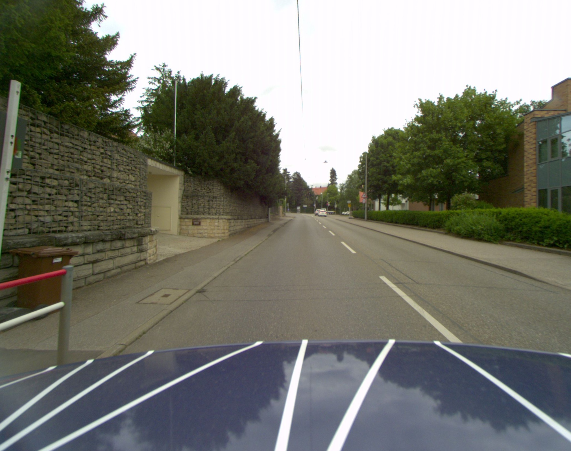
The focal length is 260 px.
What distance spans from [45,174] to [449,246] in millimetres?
12309

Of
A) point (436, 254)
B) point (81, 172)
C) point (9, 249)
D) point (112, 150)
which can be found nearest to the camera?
point (9, 249)

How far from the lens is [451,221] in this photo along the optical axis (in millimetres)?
14172

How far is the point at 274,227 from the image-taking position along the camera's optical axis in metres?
21.4

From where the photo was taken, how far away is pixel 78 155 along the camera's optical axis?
5.38 meters

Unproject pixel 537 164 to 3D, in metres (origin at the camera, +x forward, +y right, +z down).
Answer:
(14.18, 15.24, -3.69)

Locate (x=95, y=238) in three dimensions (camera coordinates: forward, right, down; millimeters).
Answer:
(5518, -3793, 244)

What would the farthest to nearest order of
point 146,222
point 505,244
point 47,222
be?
point 505,244, point 146,222, point 47,222

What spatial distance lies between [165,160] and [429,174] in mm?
17624

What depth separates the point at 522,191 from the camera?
17.4m

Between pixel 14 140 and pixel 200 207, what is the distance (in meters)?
9.54

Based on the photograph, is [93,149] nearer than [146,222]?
Yes

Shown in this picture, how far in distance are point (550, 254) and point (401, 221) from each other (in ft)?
49.2

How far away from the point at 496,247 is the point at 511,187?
13.0 metres

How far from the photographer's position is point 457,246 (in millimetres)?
10215

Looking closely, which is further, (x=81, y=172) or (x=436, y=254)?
(x=436, y=254)

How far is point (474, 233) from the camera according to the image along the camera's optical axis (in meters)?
11.9

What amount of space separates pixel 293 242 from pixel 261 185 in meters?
5.83

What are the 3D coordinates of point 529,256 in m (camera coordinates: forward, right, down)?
(7.83, 7.97, 1.02)

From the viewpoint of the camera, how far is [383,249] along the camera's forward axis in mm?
9744

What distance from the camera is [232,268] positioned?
24.9ft

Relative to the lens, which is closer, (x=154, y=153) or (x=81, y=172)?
(x=81, y=172)

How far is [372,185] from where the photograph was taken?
32836 mm
